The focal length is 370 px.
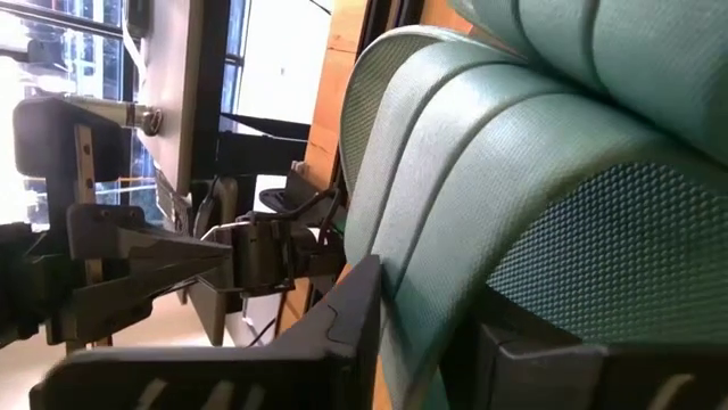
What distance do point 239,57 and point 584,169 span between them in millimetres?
3408

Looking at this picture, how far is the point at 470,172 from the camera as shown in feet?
0.269

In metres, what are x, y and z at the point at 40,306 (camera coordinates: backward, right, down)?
(-0.196, -0.176, 0.054)

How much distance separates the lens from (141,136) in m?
0.874

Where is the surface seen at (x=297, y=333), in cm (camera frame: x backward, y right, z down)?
(-6.2, -1.2, 2.1)

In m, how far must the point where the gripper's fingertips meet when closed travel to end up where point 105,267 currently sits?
0.193

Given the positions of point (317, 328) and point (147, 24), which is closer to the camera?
point (317, 328)

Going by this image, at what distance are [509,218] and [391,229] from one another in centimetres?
3.9

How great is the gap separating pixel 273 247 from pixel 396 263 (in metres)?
0.317

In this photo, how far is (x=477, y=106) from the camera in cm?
8.5

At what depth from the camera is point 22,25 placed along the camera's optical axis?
2.441 m

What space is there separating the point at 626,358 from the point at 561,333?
29 mm

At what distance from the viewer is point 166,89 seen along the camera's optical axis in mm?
692

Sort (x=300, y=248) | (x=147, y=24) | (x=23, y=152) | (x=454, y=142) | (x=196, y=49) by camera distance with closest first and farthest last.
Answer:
(x=454, y=142) → (x=23, y=152) → (x=300, y=248) → (x=196, y=49) → (x=147, y=24)

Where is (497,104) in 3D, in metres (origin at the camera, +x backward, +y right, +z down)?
(-0.082, 0.029, -0.023)

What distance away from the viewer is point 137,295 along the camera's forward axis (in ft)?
0.703

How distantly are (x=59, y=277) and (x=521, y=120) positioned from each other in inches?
9.56

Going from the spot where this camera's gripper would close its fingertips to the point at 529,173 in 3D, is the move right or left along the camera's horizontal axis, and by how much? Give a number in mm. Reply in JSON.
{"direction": "right", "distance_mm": 20}

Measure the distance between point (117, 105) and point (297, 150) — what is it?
41.5 cm

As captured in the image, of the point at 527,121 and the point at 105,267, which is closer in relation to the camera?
the point at 527,121

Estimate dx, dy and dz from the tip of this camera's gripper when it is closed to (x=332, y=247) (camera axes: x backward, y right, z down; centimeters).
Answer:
(-34.0, -5.6, 3.2)

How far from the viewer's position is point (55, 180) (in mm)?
205

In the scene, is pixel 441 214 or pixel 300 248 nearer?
pixel 441 214

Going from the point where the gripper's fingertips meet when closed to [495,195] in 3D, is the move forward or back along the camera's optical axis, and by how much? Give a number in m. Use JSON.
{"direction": "back", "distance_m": 0.034}

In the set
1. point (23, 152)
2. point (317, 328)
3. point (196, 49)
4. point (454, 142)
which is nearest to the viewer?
point (317, 328)

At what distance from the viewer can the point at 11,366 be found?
2556 millimetres

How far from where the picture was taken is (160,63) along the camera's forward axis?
2.427ft
